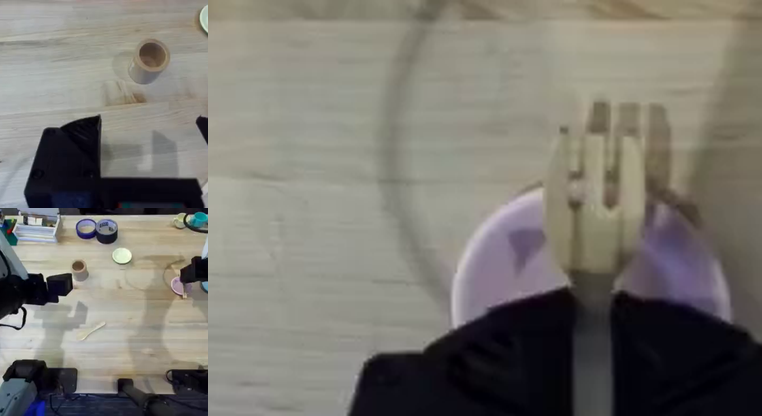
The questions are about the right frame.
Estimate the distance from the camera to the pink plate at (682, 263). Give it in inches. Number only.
8.1
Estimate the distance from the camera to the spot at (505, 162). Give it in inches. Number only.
8.7
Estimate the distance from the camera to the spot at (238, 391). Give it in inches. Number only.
10.5
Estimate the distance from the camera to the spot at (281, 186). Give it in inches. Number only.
9.5
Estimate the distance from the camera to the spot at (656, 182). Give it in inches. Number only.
8.4
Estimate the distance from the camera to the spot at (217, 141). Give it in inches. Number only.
9.6
